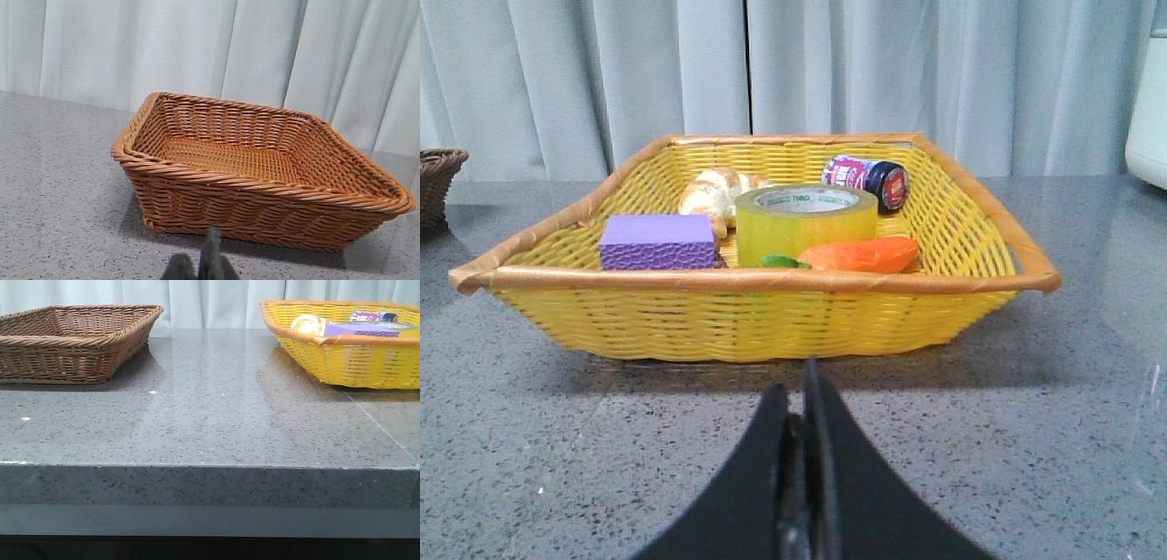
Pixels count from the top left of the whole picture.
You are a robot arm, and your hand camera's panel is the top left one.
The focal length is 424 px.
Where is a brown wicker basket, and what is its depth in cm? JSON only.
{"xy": [254, 209], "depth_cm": 32.6}
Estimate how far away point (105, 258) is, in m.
0.305
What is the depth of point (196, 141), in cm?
60.8
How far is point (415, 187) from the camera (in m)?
0.611
